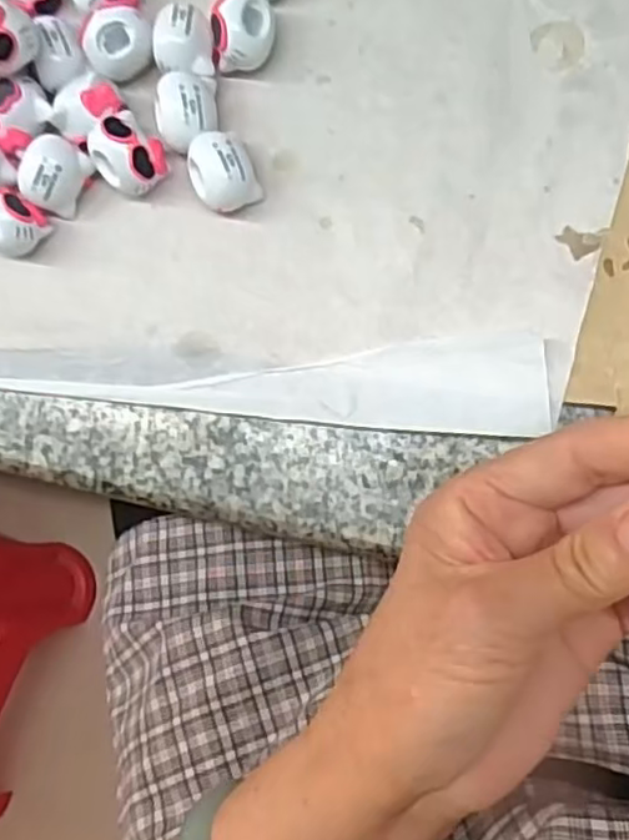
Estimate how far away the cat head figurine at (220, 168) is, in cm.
27.7
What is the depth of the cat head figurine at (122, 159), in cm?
28.2
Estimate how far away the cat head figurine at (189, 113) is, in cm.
27.9
